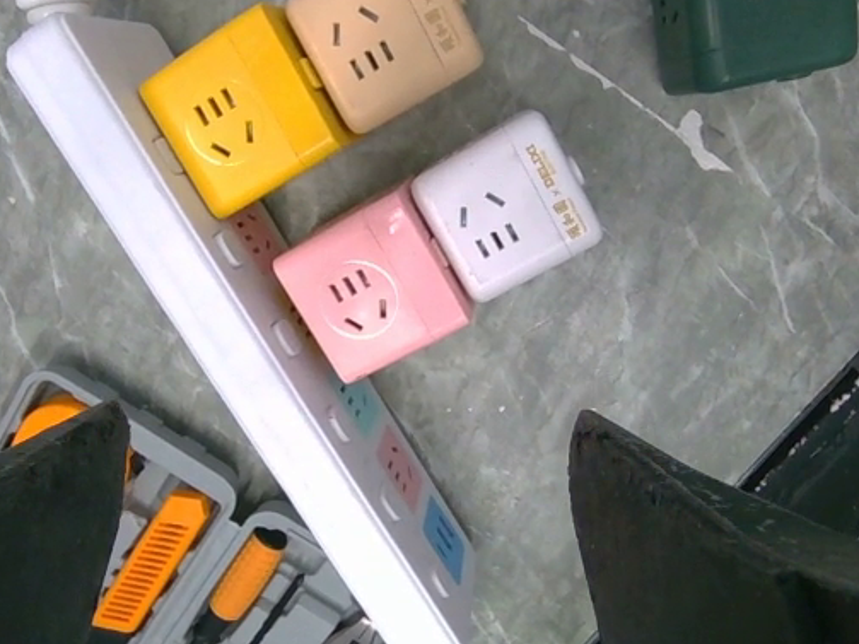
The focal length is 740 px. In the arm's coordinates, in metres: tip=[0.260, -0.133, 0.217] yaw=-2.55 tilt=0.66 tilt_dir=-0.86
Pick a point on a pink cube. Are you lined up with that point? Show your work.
Pink cube: pixel (378, 296)
Going straight down, the gripper lands at: (400, 294)
Error right in the picture ≈ -0.009 m
Error up in the picture ≈ -0.001 m
Picture right, in the arm's axes = (cos(yaw), sin(yaw)) = (cos(-2.55), sin(-2.55)) = (-0.830, -0.558)
Picture up, in the arm's axes = (-sin(yaw), cos(yaw)) = (0.558, -0.830)
Move = error right * picture right + error up * picture up = -0.009 * (-0.830, -0.558) + (-0.001) * (0.558, -0.830) = (0.007, 0.006) m
Goal = tip + move = (0.260, -0.133) + (0.007, 0.006) = (0.267, -0.127) m
Distance to move = sqrt(0.007^2 + 0.006^2) = 0.009 m
Lined up (within 0.02 m)? 0.009 < 0.02, so yes
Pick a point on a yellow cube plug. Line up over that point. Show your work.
Yellow cube plug: pixel (238, 99)
Going straight down, the gripper lands at: (400, 294)
Error right in the picture ≈ -0.061 m
Error up in the picture ≈ 0.072 m
Picture right, in the arm's axes = (cos(yaw), sin(yaw)) = (cos(-2.55), sin(-2.55)) = (-0.830, -0.558)
Picture up, in the arm's axes = (-sin(yaw), cos(yaw)) = (0.558, -0.830)
Move = error right * picture right + error up * picture up = -0.061 * (-0.830, -0.558) + 0.072 * (0.558, -0.830) = (0.091, -0.026) m
Goal = tip + move = (0.260, -0.133) + (0.091, -0.026) = (0.351, -0.159) m
Distance to move = sqrt(0.091^2 + (-0.026)^2) = 0.095 m
Lined up before moving (within 0.02 m)? 0.095 >= 0.02, so no
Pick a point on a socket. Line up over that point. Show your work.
Socket: pixel (81, 57)
Going straight down, the gripper lands at: (400, 294)
Error right in the picture ≈ -0.113 m
Error up in the picture ≈ 0.086 m
Picture right, in the arm's axes = (cos(yaw), sin(yaw)) = (cos(-2.55), sin(-2.55)) = (-0.830, -0.558)
Picture up, in the arm's axes = (-sin(yaw), cos(yaw)) = (0.558, -0.830)
Move = error right * picture right + error up * picture up = -0.113 * (-0.830, -0.558) + 0.086 * (0.558, -0.830) = (0.142, -0.008) m
Goal = tip + move = (0.260, -0.133) + (0.142, -0.008) = (0.402, -0.141) m
Distance to move = sqrt(0.142^2 + (-0.008)^2) = 0.142 m
Lined up before moving (within 0.02 m)? 0.142 >= 0.02, so no
